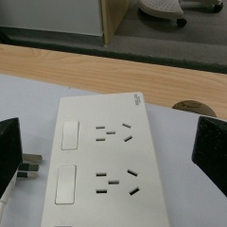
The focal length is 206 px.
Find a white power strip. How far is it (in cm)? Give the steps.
Pixel: (104, 170)
Opposite edges: (51, 159), (155, 159)
Size in pixels = 155 − 51 = 104 px
Actual size ≈ 8.3 cm
Distance from the camera = focal length × actual size ÷ size in pixels = 206 × 8.3 ÷ 104 = 16.4 cm
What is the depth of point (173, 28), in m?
1.500
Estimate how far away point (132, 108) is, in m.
0.194
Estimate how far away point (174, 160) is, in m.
0.182
